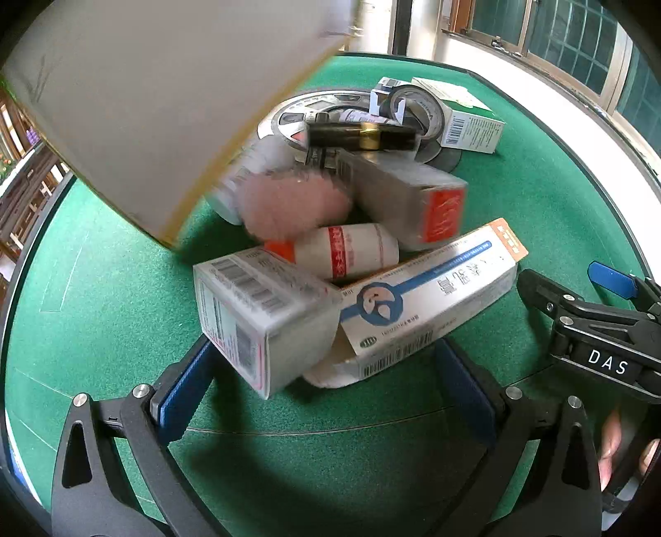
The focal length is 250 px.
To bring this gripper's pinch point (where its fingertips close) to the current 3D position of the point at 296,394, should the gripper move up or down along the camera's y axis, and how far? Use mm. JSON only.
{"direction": "down", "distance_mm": 19}

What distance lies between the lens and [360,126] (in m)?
0.124

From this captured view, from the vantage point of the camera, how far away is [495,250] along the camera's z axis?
11.7 centimetres

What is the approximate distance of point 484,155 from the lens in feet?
0.710

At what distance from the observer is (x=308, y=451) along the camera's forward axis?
0.288 feet

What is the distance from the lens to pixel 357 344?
3.68 inches

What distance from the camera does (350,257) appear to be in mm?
111

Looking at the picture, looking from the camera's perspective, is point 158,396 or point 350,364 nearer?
point 158,396

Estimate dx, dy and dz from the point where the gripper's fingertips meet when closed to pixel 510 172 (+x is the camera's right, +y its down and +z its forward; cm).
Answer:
(19.8, -14.1, 7.7)

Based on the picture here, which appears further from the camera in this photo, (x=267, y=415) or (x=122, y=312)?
(x=122, y=312)

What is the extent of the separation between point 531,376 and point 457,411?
5.5 centimetres

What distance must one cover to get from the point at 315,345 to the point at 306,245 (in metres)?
0.045

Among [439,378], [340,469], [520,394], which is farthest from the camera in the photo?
[439,378]

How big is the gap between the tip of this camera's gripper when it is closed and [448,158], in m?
0.186

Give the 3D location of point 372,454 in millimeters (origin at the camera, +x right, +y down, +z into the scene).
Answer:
(19, 78, 86)

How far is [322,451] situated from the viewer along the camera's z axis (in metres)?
0.088

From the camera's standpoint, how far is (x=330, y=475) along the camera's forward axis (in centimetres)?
8.2

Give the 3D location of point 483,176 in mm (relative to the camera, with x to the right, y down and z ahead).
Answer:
(148, -89, 195)

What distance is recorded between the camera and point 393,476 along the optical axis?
0.080m

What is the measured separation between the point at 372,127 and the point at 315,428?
0.152 metres

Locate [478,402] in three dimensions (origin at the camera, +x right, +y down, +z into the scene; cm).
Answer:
(5.2, 4.5, 6.7)

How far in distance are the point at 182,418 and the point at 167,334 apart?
0.059 m

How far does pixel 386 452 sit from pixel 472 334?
73 mm

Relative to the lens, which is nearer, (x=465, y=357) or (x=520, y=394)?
(x=520, y=394)

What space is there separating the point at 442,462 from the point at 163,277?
17.9 cm

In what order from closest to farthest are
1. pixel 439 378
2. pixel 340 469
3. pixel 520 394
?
pixel 520 394
pixel 340 469
pixel 439 378

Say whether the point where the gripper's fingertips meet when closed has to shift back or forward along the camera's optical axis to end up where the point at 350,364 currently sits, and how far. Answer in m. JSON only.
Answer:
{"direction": "back", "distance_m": 0.037}
